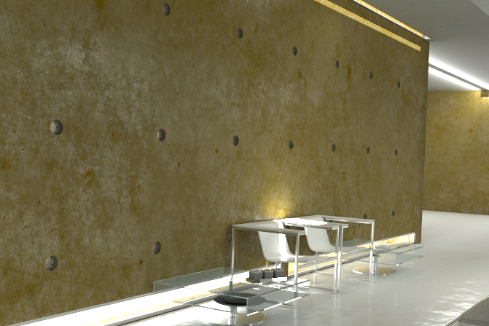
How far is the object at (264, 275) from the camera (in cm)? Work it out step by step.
Endpoints: (247, 279), (284, 274)
Real size ≈ 30.6 cm
Apparent size = √((284 - 247)² + (279 - 274)²) = 37 px
Focal length ≈ 650 px
Depth = focal length × real size / apparent size = 650 × 30.6 / 37 = 537.6 cm
